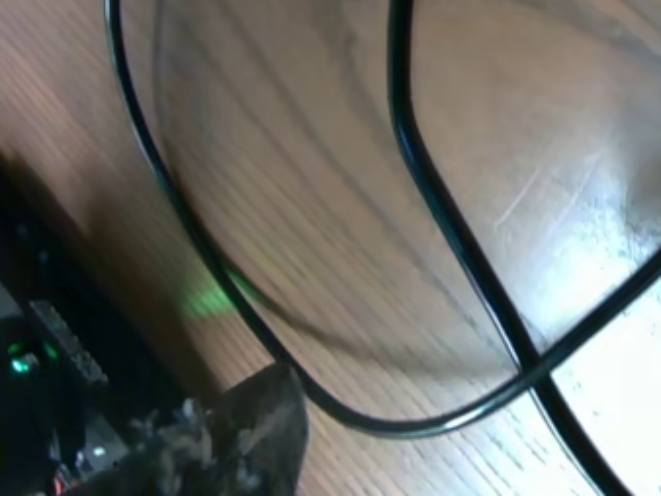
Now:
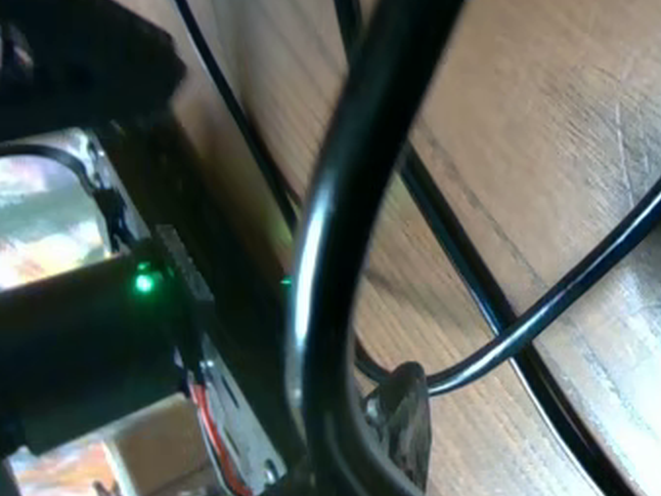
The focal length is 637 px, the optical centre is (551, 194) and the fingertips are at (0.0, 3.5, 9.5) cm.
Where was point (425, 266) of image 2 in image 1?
[403, 327]
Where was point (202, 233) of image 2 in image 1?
[78, 310]
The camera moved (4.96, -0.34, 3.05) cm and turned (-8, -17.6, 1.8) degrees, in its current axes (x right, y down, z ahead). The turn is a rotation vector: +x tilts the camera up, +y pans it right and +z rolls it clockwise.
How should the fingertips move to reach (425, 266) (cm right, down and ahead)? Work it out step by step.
Same point in image 1: (403, 327)
Lens distortion: small
Corrected for the turn = (403, 327) rotated by (8, 17.6, -1.8) degrees = (605, 235)
Parallax in x = 605 - 425 = 180 px
Pixels from centre = 605 - 551 = 54 px
Depth = (focal length * move right - pixels from centre * move ahead) / parallax = (637 * 4.96 - 54 * 3.05) / 180 = (3159.52 - 164.7) / 180 = 2994.82 / 180 = 16.6 cm
Right of the camera = (x - centre x) * depth / focal length = (425 - 551) * 16.6 / 637 = -3.3 cm
Down from the camera = (y - centre y) * depth / focal length = (266 - 194) * 16.6 / 637 = 1.9 cm
Offset = (right, down, depth) - fingertips = (-3.3, 1.9, 16.6) - (0.0, 3.5, 9.5) = (-3.3, -1.6, 7.1) cm
Between the fingers? no
